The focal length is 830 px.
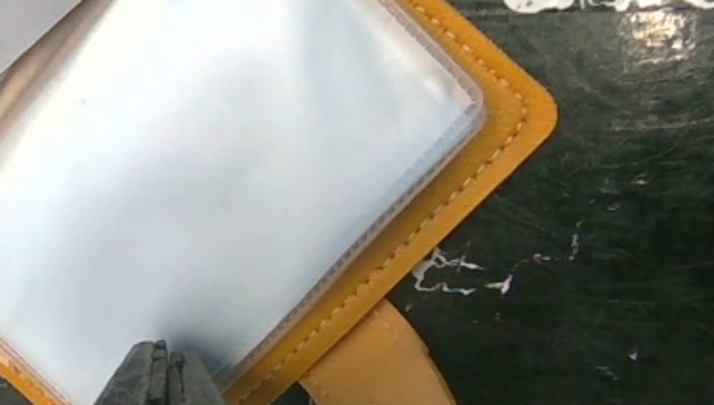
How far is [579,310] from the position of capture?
14.2 centimetres

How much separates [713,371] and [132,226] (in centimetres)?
9.7

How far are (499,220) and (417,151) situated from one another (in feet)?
0.059

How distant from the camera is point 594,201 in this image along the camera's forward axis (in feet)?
0.456

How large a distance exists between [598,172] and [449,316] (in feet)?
0.105

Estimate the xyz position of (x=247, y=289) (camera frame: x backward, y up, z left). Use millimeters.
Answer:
(-142, -15, 19)

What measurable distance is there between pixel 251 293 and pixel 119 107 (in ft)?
0.128

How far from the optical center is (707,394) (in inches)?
5.62

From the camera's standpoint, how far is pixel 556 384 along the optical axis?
5.70 inches

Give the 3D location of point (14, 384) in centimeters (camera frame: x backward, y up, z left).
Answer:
(-15.2, -3.6, 6.7)

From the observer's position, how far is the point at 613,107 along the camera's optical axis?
136 millimetres

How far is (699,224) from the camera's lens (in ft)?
0.453

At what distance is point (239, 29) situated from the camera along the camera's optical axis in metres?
0.134

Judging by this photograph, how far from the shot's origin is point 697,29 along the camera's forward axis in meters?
0.133

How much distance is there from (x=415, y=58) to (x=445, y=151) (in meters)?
0.015

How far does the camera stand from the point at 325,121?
136 millimetres

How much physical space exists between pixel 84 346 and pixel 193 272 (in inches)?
1.07

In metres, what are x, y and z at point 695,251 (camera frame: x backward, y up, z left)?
(-0.139, -0.008, -0.050)
